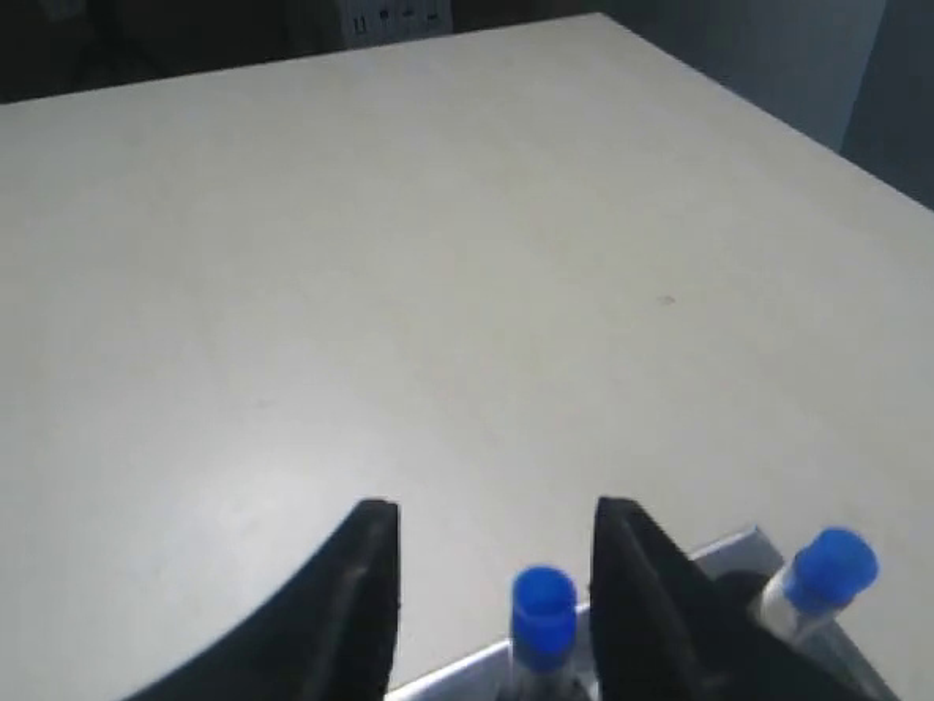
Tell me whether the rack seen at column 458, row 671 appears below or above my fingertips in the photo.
Below
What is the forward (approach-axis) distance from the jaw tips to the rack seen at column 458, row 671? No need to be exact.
1 inch
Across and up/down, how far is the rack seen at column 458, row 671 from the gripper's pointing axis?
Left 0.8 centimeters, then down 4.9 centimeters
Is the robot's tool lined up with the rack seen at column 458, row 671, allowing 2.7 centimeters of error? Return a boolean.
False
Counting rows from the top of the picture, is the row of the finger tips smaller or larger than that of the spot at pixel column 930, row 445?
Larger
